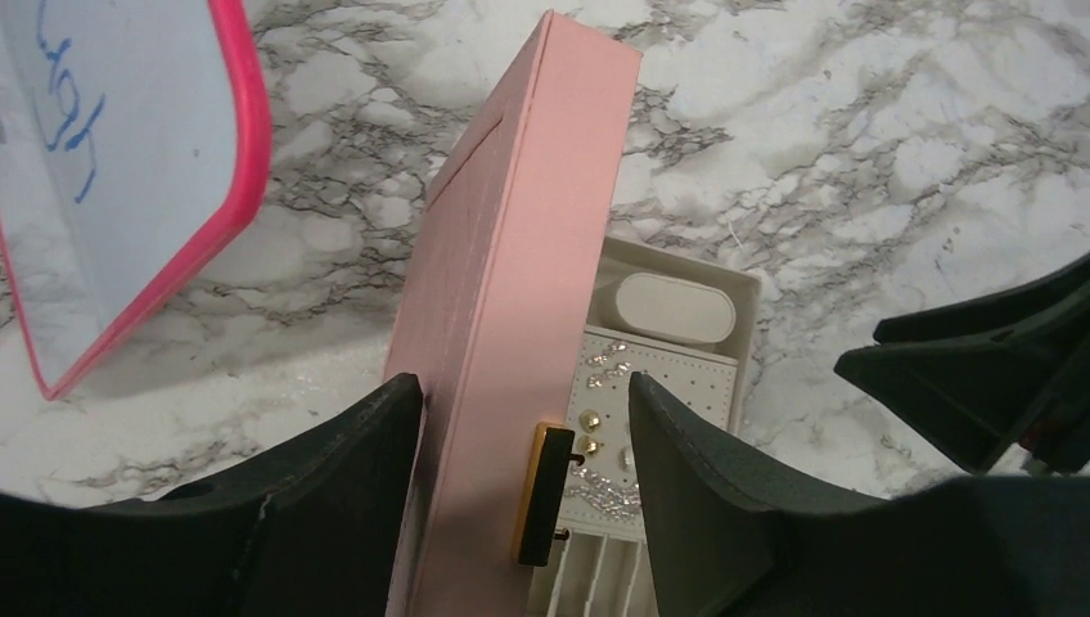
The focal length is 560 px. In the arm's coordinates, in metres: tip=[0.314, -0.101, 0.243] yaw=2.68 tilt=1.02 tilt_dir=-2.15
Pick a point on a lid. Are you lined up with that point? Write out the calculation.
Lid: at (519, 193)
Going straight down, the gripper lands at: (523, 385)
Error right in the picture ≈ -0.006 m
Error up in the picture ≈ 0.043 m
Picture right, in the arm's axes = (cos(yaw), sin(yaw)) = (cos(2.68), sin(2.68)) = (-0.895, 0.445)
Picture up, in the arm's axes = (-sin(yaw), cos(yaw)) = (-0.445, -0.895)
Move = error right × picture right + error up × picture up = -0.006 × (-0.895, 0.445) + 0.043 × (-0.445, -0.895) = (-0.014, -0.041) m
New position = tip + move = (0.314, -0.101) + (-0.014, -0.041) = (0.300, -0.142) m
Length of the move = √((-0.014)² + (-0.041)²) = 0.043 m
Lined up (within 0.02 m)? 0.043 ≥ 0.02, so no
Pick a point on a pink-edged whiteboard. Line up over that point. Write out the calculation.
Pink-edged whiteboard: at (138, 131)
Going straight down, the gripper lands at: (523, 385)
Error right in the picture ≈ -0.105 m
Error up in the picture ≈ 0.070 m
Picture right, in the arm's axes = (cos(yaw), sin(yaw)) = (cos(2.68), sin(2.68)) = (-0.895, 0.445)
Picture up, in the arm's axes = (-sin(yaw), cos(yaw)) = (-0.445, -0.895)
Move = error right × picture right + error up × picture up = -0.105 × (-0.895, 0.445) + 0.070 × (-0.445, -0.895) = (0.063, -0.109) m
New position = tip + move = (0.314, -0.101) + (0.063, -0.109) = (0.377, -0.210) m
Length of the move = √(0.063² + (-0.109)²) = 0.126 m
Already lined up (within 0.02 m)? 0.126 ≥ 0.02, so no
